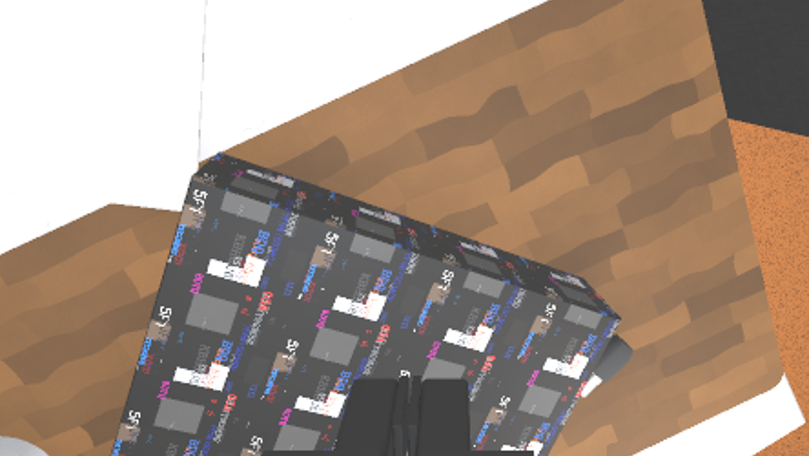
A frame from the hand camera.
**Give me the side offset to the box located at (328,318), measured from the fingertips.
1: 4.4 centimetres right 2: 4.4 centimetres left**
2

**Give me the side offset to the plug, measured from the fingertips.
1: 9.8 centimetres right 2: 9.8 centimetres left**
1

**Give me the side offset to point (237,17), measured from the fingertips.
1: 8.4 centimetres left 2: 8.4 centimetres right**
1

